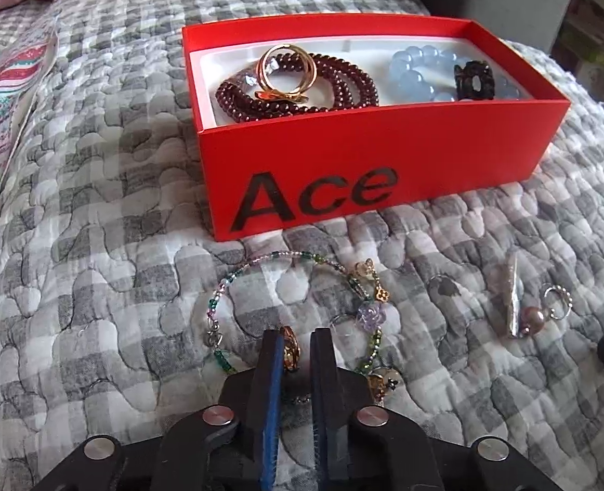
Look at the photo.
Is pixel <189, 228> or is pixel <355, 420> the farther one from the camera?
Pixel <189, 228>
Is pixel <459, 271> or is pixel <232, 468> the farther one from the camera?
Pixel <459, 271>
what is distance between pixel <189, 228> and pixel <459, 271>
11.9 cm
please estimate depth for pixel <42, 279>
13.9 cm
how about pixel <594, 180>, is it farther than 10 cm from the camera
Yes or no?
Yes
